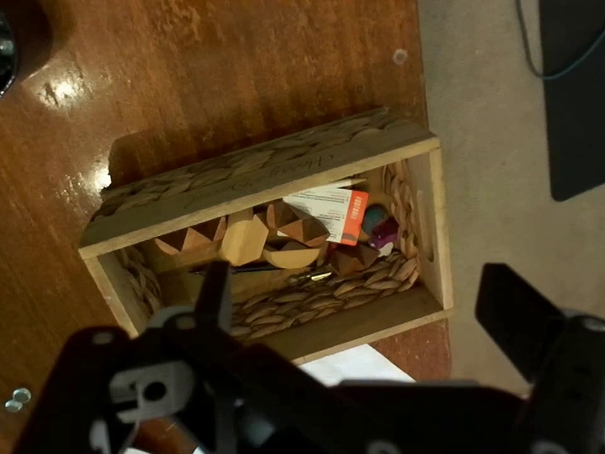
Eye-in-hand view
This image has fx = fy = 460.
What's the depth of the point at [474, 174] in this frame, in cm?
150
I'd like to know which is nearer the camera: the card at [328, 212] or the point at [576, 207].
card at [328, 212]
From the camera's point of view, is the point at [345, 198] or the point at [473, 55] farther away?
point at [473, 55]
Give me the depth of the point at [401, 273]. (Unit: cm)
51
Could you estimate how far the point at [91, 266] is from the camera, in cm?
35
